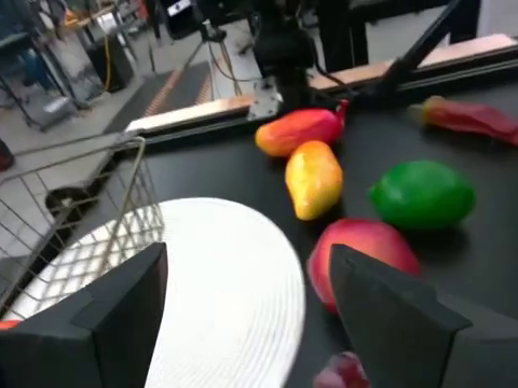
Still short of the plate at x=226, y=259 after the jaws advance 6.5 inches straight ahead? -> Yes.
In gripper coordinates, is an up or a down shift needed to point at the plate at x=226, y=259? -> Down.
